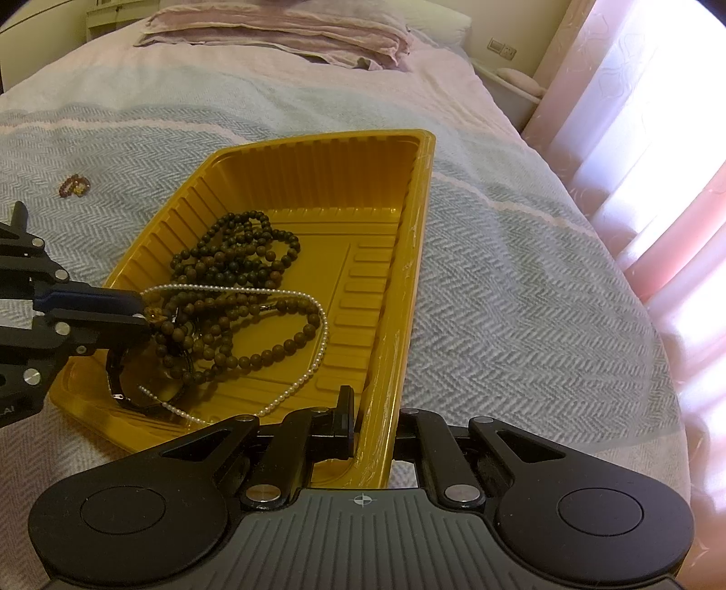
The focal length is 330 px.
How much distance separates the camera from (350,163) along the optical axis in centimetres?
26.3

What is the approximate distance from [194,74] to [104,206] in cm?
38.1

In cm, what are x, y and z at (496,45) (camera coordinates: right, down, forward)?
(77.7, -156.4, 139.5)

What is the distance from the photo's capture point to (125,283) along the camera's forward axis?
0.630ft

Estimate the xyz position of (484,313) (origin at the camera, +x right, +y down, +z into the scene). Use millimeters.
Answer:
(104, 0, 278)

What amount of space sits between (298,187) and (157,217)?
0.417ft

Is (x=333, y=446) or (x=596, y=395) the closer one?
(x=333, y=446)

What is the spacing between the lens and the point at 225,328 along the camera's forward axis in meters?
0.213

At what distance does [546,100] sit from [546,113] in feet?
0.245

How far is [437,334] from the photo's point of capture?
25.2 centimetres

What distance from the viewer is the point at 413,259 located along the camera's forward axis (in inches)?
5.91

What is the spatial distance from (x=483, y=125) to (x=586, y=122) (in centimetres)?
93.6

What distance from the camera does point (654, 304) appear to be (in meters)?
0.711

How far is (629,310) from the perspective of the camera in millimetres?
339

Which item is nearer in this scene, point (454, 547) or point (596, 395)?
point (454, 547)

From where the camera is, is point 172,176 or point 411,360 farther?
point 172,176

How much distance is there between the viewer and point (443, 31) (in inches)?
48.96

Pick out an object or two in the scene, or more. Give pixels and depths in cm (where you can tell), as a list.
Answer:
- yellow plastic tray (408, 254): 15.2 cm
- black bangle (118, 390)
- grey herringbone bedspread (521, 317): 29.0 cm
- white pearl strand (325, 333)
